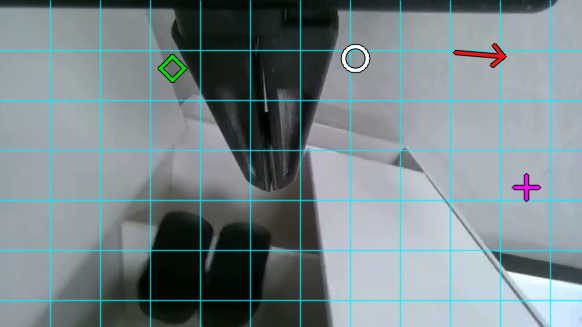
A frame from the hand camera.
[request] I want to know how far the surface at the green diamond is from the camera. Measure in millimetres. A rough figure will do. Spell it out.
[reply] six hundred fifty-five millimetres
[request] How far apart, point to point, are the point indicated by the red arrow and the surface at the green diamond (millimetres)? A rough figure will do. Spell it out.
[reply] seven hundred fifty-five millimetres
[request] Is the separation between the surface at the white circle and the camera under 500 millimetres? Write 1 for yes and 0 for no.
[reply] 0
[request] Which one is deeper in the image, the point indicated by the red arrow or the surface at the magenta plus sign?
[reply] the surface at the magenta plus sign
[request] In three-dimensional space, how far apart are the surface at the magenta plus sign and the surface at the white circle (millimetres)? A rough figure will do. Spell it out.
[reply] six hundred seventy-nine millimetres
